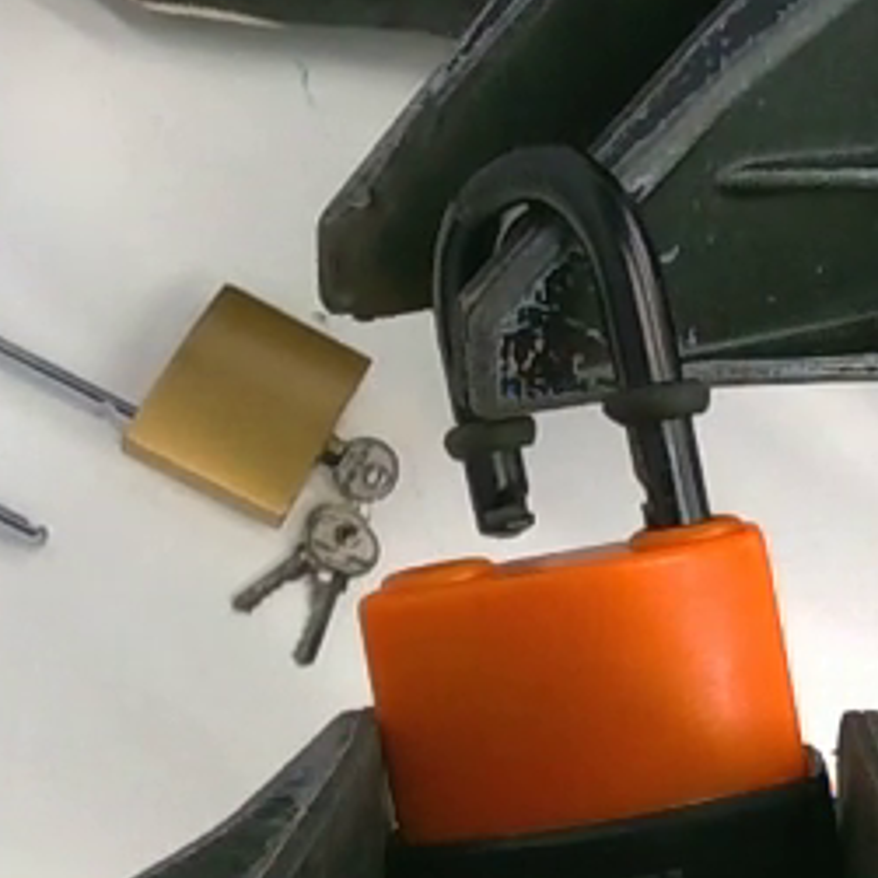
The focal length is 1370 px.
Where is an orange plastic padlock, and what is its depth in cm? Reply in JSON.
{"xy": [613, 813], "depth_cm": 13.0}
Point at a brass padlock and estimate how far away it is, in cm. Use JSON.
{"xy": [243, 411], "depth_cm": 35.4}
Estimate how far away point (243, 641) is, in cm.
34.6
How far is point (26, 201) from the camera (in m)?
0.368
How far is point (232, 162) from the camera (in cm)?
40.0
